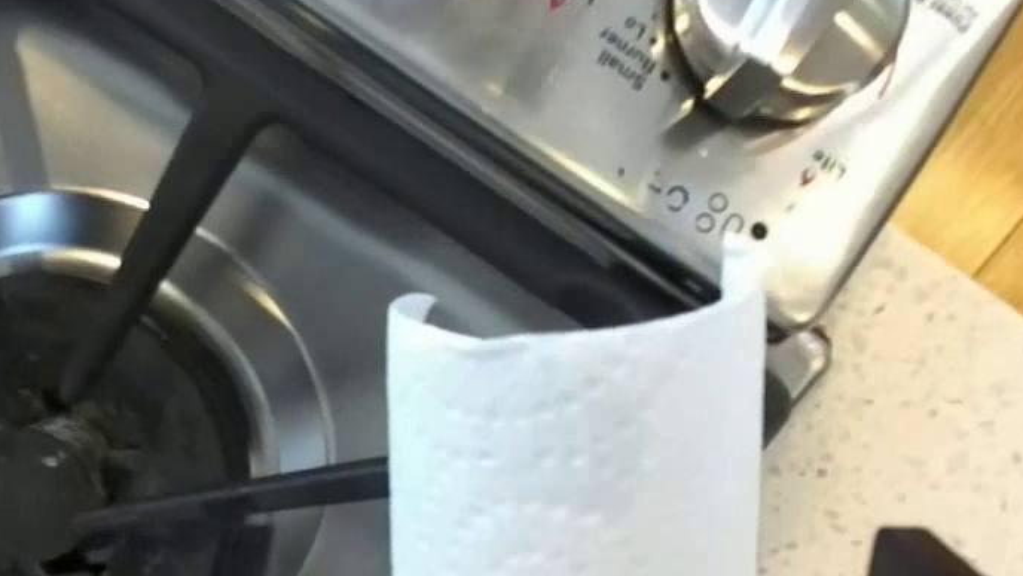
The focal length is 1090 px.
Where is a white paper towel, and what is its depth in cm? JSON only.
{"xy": [571, 435], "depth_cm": 19.6}
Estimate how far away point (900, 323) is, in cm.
27.6
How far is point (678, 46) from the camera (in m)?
0.245
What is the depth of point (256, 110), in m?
0.241
